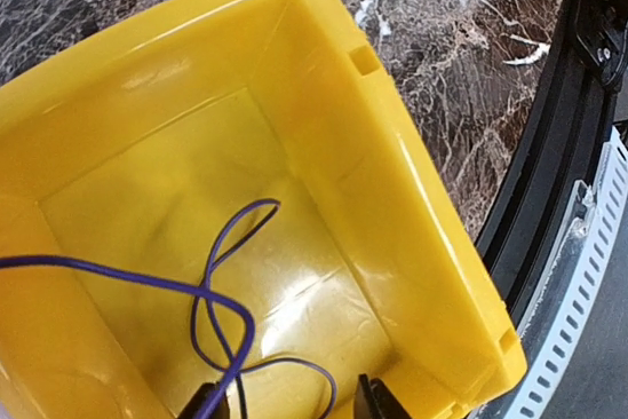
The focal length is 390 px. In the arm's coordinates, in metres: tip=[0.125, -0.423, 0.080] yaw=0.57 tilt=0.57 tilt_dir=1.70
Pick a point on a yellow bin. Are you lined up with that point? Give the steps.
Yellow bin: at (184, 77)
Going straight down, the gripper lands at: (251, 338)
Offset right in the picture: about -0.027 m
Offset up in the picture: about 0.089 m
Picture right, in the arm's axes = (cos(yaw), sin(yaw)) = (cos(0.57), sin(0.57)) = (0.842, 0.540)
Picture up, in the arm's axes = (-sin(yaw), cos(yaw)) = (-0.540, 0.842)
Move = offset right * picture right + offset up * picture up = -0.027 * (0.842, 0.540) + 0.089 * (-0.540, 0.842) = (-0.071, 0.060) m
Goal = tip + move = (0.125, -0.423) + (-0.071, 0.060) = (0.054, -0.363) m
Length of the move = sqrt((-0.071)^2 + 0.060^2) = 0.093 m
Lined up (within 0.02 m)? 0.093 >= 0.02, so no
